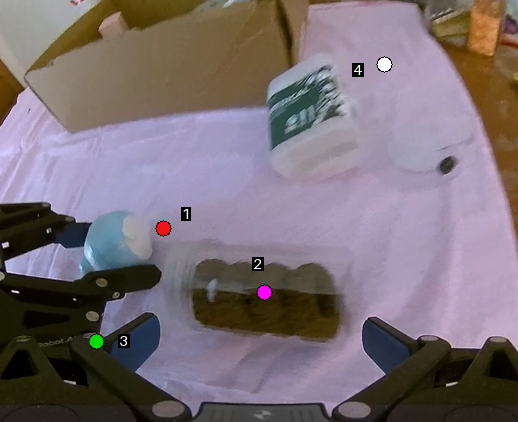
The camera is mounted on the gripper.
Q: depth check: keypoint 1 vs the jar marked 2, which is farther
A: Keypoint 1
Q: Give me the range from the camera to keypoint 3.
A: 8.3 cm
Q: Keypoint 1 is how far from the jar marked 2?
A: 11.6 cm
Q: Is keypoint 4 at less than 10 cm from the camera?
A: Nope
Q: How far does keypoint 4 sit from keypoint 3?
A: 31.8 cm
